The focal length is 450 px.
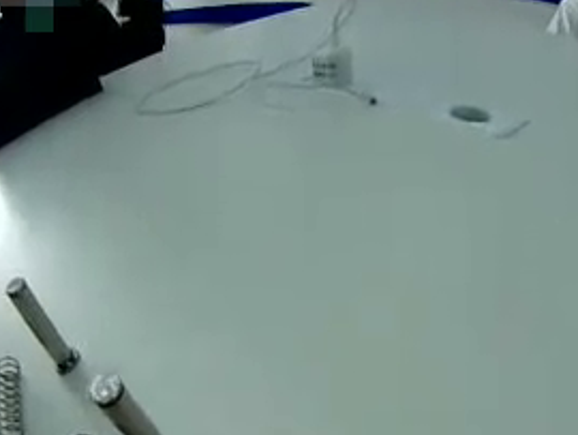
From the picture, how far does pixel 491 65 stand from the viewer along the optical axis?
0.541 m

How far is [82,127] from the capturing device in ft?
1.820

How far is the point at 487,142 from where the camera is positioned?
0.349 meters

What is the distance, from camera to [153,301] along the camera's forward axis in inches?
9.73

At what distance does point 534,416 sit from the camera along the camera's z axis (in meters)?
0.150

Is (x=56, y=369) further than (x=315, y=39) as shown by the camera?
No

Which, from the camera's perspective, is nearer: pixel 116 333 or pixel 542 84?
pixel 116 333

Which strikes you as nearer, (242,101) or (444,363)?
(444,363)

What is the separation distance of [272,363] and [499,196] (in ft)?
0.625

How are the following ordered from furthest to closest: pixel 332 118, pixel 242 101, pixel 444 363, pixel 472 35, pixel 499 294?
pixel 472 35 > pixel 242 101 > pixel 332 118 > pixel 499 294 > pixel 444 363

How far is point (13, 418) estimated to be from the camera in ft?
0.621

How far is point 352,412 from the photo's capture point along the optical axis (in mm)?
170

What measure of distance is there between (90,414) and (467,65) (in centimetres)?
56.7

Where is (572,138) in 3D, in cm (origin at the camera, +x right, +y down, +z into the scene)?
(25.1, -8.4, 35.0)

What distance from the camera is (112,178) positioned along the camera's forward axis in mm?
394

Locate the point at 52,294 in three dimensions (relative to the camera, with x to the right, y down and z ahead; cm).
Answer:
(-16.0, 4.3, 27.1)

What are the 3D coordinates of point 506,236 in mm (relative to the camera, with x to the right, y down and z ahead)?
(128, 8, 247)

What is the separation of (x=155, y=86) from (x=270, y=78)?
0.189 meters

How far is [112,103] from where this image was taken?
61.2 cm

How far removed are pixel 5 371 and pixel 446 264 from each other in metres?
0.263

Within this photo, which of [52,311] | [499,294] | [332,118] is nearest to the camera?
[499,294]

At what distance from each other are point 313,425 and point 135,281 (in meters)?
0.149

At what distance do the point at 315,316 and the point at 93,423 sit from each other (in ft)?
0.402
